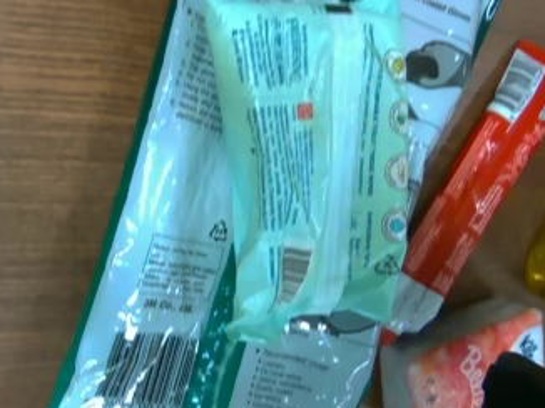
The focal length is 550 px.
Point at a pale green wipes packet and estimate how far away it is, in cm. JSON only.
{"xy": [306, 54], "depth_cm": 17.9}
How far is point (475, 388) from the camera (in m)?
0.085
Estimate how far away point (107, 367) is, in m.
0.201
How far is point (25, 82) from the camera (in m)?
0.193
